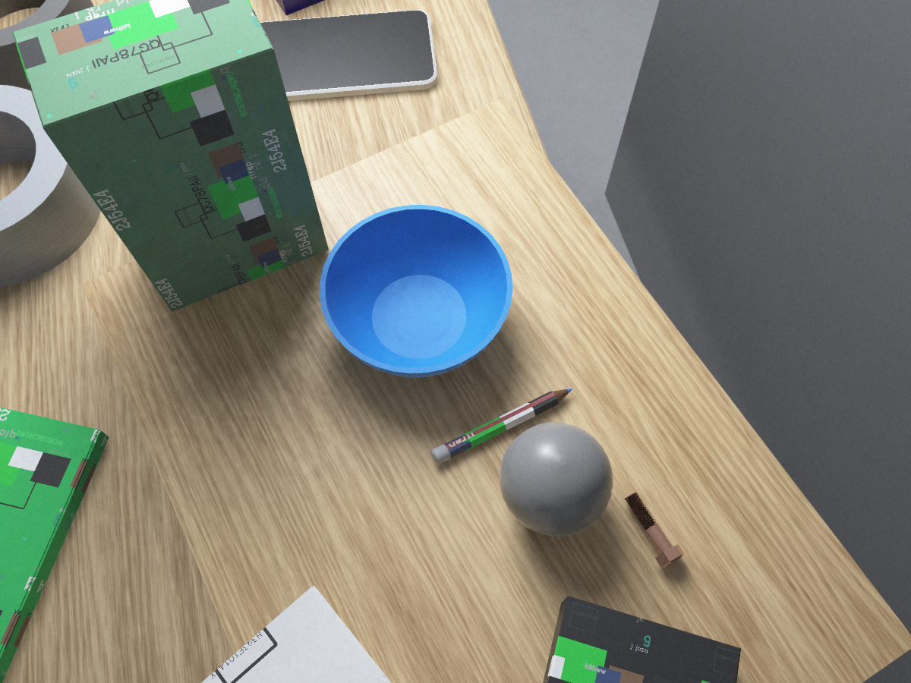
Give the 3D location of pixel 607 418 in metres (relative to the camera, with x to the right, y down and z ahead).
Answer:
(0.085, 0.043, 0.442)

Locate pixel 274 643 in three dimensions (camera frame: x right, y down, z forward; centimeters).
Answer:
(-8.7, 14.6, 38.1)

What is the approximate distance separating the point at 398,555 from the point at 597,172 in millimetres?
1209

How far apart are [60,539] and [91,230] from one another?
0.19 meters

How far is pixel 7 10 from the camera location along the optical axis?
574mm

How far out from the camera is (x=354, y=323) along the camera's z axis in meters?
0.45

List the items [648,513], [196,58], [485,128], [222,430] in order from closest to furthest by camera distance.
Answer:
[196,58], [648,513], [222,430], [485,128]

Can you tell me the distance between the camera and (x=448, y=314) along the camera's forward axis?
1.528ft

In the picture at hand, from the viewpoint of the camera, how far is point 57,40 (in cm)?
34.4

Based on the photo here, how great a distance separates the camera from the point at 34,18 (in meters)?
0.51

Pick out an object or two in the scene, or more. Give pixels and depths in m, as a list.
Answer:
- phone (354, 54): 0.549 m
- bolt (654, 532): 0.405 m

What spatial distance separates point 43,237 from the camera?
18.23 inches

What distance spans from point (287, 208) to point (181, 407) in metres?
0.13

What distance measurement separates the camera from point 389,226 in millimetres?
459

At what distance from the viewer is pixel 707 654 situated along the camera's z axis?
1.191ft

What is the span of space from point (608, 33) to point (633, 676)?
1.54m

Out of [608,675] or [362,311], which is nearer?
[608,675]

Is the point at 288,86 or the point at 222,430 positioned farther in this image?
the point at 288,86
